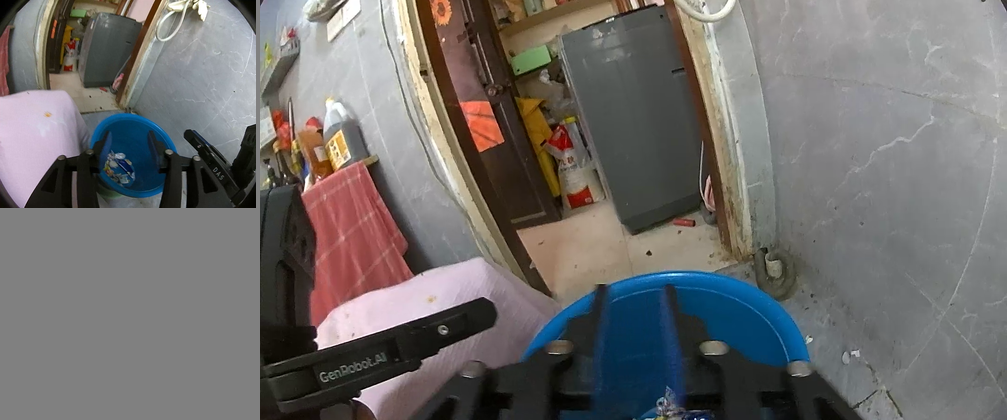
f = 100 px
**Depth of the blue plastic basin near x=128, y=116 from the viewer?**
33.9cm

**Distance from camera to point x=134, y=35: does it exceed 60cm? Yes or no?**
yes

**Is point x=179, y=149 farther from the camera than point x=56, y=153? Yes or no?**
yes

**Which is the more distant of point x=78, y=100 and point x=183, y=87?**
point x=78, y=100

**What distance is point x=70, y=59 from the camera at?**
110.4cm

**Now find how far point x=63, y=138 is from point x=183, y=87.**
64.4cm

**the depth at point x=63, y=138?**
11.9cm

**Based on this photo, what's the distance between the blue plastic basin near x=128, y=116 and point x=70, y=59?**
134.5cm

